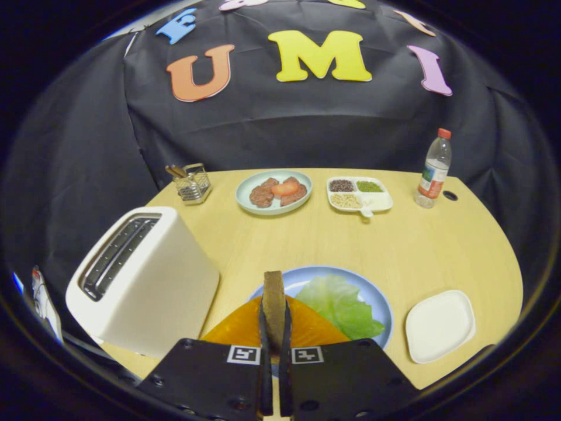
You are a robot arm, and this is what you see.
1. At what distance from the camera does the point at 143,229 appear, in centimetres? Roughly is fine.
It's 18 cm away.
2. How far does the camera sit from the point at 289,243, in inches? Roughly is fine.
The depth is 14 in.
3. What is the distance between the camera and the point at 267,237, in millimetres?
Looks like 371 mm.
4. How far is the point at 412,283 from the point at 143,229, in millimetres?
402 mm
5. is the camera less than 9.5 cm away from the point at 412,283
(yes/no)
no
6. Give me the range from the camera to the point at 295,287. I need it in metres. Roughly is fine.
That's 0.25 m.
